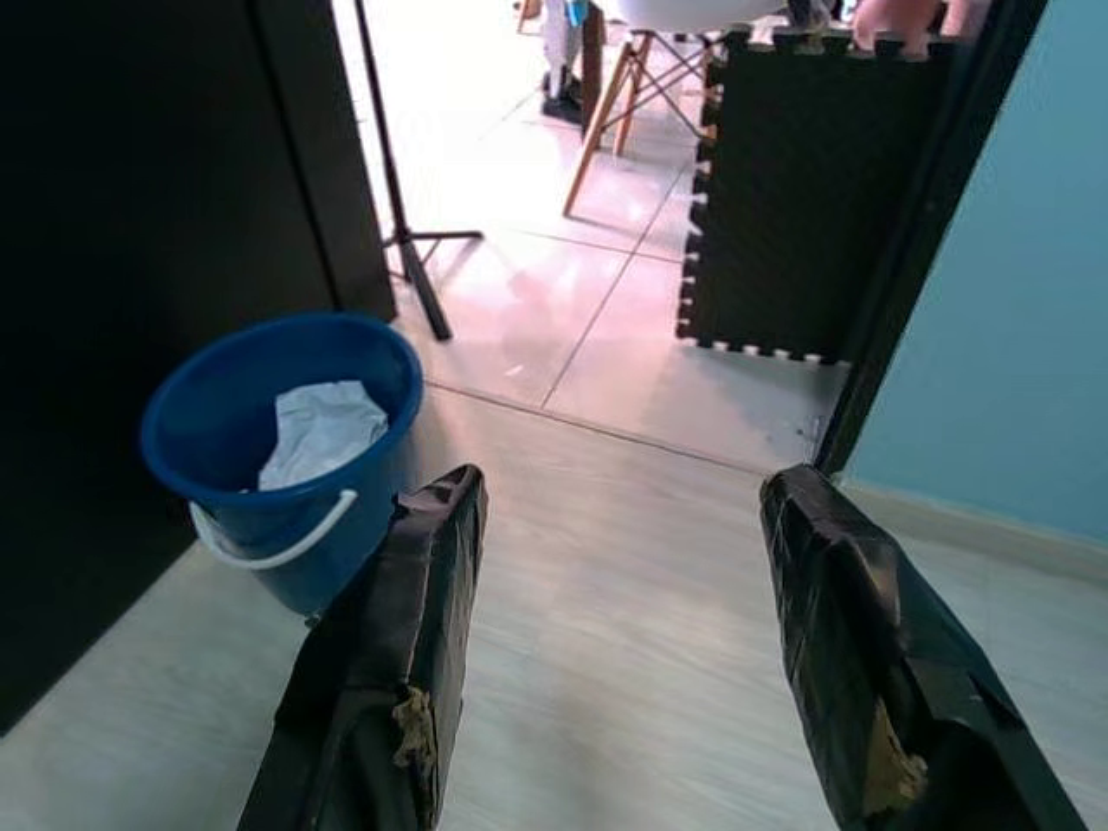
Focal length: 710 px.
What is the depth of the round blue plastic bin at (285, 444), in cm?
81.5
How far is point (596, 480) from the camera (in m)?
1.058
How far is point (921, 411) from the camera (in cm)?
83.5
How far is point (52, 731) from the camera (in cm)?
82.4
